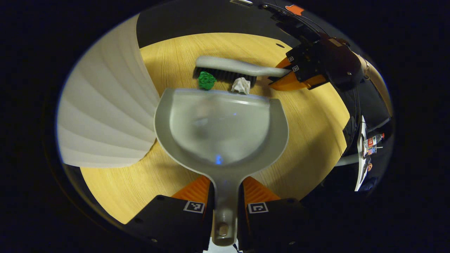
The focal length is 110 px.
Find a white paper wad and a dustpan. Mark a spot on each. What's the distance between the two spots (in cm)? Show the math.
White paper wad: pixel (240, 85), depth ≈ 16.3 cm
Dustpan: pixel (220, 128), depth ≈ 16.1 cm
Offset in the image plane ≈ 8.2 cm
Depth offset = 16.3 - 16.1 = 0.2 cm
Total distance = sqrt(offset in the image plane^2 + depth offset^2) = sqrt(8.2^2 + 0.2^2) = 8.2 cm
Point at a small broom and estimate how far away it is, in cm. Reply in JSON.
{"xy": [235, 68], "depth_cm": 15.2}
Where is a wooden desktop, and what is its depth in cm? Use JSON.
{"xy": [309, 134], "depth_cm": 18.8}
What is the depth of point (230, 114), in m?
0.169
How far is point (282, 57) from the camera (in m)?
0.293
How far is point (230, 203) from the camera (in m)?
0.088
